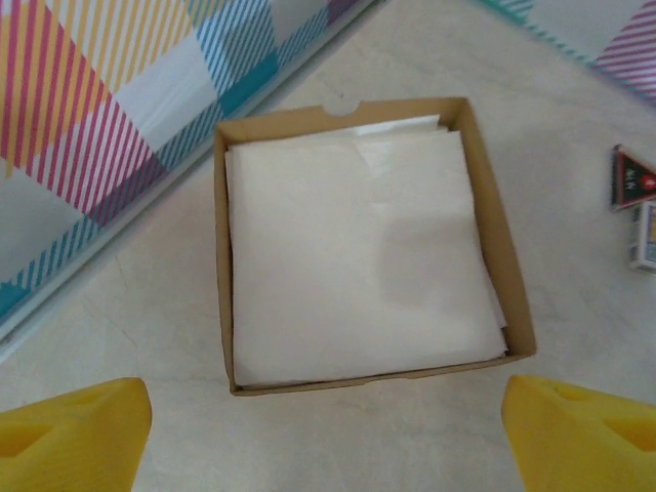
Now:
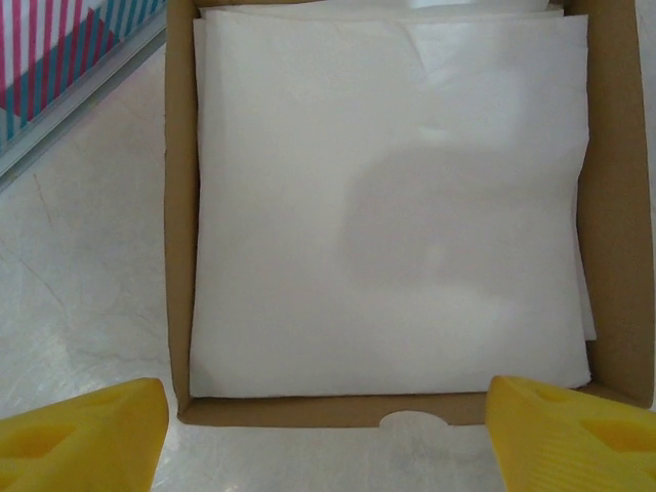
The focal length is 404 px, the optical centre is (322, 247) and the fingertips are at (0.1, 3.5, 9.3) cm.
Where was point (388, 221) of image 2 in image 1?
[357, 261]
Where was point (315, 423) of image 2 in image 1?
[322, 388]
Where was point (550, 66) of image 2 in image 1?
[443, 160]
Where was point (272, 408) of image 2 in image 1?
[292, 386]
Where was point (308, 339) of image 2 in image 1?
[312, 342]
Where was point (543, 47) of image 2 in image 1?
[437, 150]
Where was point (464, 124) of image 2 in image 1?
[397, 198]
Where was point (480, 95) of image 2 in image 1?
[404, 180]
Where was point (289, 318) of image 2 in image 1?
[299, 329]
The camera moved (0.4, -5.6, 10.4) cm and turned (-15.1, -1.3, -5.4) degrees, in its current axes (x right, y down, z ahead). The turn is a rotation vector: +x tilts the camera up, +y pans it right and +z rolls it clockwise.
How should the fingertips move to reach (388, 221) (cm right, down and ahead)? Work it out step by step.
Same point in image 1: (357, 261)
Lens distortion: small
With the camera's turn undone = (357, 261) rotated by (15.1, 1.3, 5.4) degrees = (371, 157)
Disparity in y = 157 - 221 = -64 px
Pixels from centre = 157 - 247 = -90 px
Depth = (focal length * move down - pixels from centre * move ahead) / disparity = (404 * (-5.6) - (-90) * 10.4) / (-64) = (-2262.4 - (-936)) / (-64) = -1326.4 / (-64) = 20.7 cm
Right of the camera = (x - centre x) * depth / focal length = (388 - 322) * 20.7 / 404 = 3.4 cm
Down from the camera = (y - centre y) * depth / focal length = (221 - 247) * 20.7 / 404 = -1.3 cm
From the fingertips = (right, down, depth) - fingertips = (3.4, -1.3, 20.7) - (0.1, 3.5, 9.3) = (3.3, -4.8, 11.4) cm
If I closed now, would that point be between the fingertips? no
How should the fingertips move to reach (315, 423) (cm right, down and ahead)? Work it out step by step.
Same point in image 1: (322, 388)
Lens distortion: small
With the camera's turn undone = (322, 388) rotated by (15.1, 1.3, 5.4) degrees = (323, 276)
Disparity in y = 276 - 423 = -147 px
Pixels from centre = 276 - 247 = 29 px
Depth = (focal length * move down - pixels from centre * move ahead) / disparity = (404 * (-5.6) - 29 * 10.4) / (-147) = (-2262.4 - 301.6) / (-147) = -2564 / (-147) = 17.4 cm
Right of the camera = (x - centre x) * depth / focal length = (315 - 322) * 17.4 / 404 = -0.3 cm
Down from the camera = (y - centre y) * depth / focal length = (423 - 247) * 17.4 / 404 = 7.6 cm
From the fingertips = (right, down, depth) - fingertips = (-0.3, 7.6, 17.4) - (0.1, 3.5, 9.3) = (-0.4, 4.1, 8.1) cm
If I closed now, would that point be between the fingertips? no
